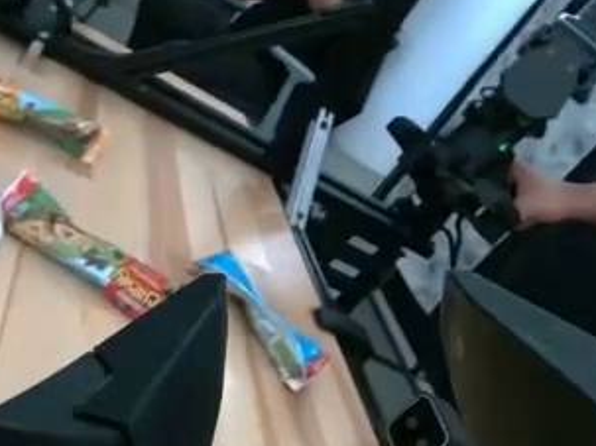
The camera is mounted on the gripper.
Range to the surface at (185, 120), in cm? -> 74 centimeters.
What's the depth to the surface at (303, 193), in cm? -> 74 centimeters.
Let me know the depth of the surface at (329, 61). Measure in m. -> 0.75 meters.
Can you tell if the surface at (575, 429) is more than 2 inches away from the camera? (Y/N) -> Y.
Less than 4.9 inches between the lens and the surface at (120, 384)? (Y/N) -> Y.
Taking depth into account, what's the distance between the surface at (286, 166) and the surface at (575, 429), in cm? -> 74 centimeters.
